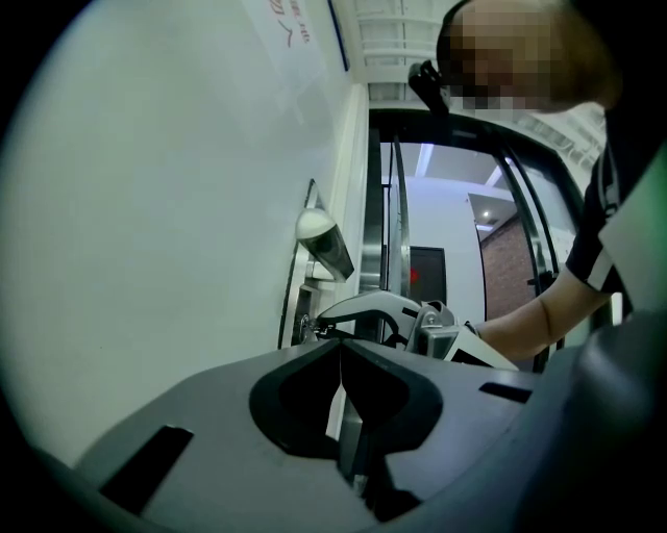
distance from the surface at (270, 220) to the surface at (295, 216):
4.8 centimeters.
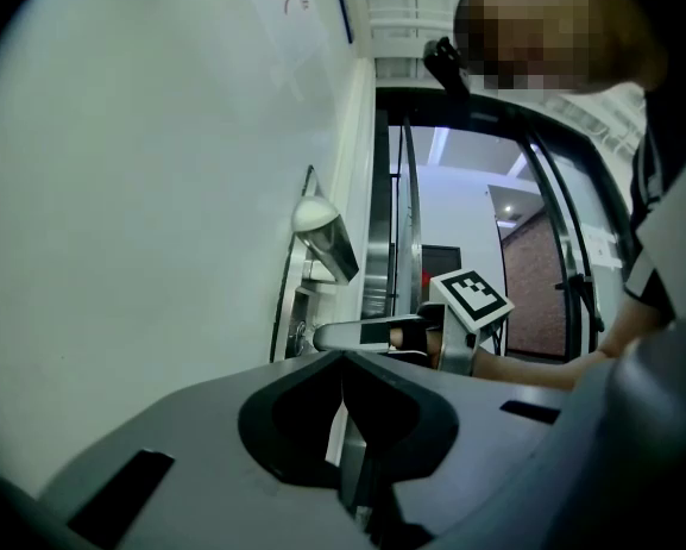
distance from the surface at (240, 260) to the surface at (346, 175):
25.6 centimeters.
